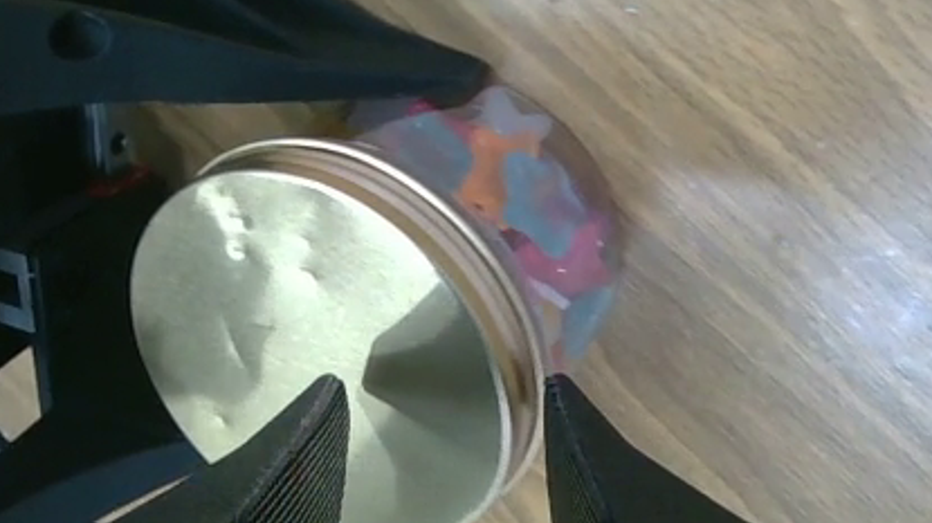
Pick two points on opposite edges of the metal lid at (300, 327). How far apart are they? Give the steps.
True size ~ 7.8 cm
Opposite edges: (179, 191), (472, 520)
Size in pixels = sqrt((472 - 179)**2 + (520 - 191)**2) = 441 px
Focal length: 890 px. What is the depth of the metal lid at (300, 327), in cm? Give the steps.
Distance from the camera = focal length * true size / size in pixels = 890 * 7.8 / 441 = 15.7 cm
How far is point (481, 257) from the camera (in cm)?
14.6
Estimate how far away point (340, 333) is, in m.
0.153
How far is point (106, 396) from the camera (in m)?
0.211
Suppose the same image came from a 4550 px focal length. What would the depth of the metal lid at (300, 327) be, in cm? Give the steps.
Distance from the camera = focal length * true size / size in pixels = 4550 * 7.8 / 441 = 80.5 cm
